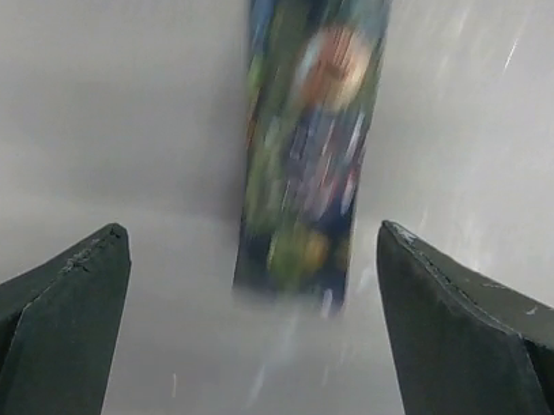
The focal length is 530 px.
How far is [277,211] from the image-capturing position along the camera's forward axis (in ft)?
0.546

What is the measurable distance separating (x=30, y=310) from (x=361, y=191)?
0.120 metres

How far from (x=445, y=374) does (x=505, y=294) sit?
1.8 cm

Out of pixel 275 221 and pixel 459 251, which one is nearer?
pixel 275 221

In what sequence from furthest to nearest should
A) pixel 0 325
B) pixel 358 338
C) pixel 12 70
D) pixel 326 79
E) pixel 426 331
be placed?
pixel 358 338
pixel 12 70
pixel 326 79
pixel 426 331
pixel 0 325

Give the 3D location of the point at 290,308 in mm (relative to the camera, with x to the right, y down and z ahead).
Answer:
(5, 37, 199)

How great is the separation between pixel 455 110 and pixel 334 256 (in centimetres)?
6.1

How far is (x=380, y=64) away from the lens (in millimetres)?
167

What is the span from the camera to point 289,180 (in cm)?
16.1

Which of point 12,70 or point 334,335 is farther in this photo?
point 334,335

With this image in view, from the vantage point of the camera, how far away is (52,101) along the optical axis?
174mm

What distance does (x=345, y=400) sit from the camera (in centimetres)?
21.2

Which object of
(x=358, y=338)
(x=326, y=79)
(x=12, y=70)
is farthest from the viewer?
(x=358, y=338)

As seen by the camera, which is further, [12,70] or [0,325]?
[12,70]

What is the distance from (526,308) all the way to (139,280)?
141 mm

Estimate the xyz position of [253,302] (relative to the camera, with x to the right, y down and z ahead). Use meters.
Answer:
(-0.009, 0.035, 0.199)

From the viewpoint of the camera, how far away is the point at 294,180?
0.161 metres

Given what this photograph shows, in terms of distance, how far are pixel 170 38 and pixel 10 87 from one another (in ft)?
0.192

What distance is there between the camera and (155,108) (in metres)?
0.174

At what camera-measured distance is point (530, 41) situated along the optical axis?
16.4 centimetres

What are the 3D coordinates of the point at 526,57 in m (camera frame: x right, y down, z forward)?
(0.077, -0.047, 0.165)

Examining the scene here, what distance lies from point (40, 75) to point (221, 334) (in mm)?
114

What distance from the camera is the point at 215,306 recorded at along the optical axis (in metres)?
0.200
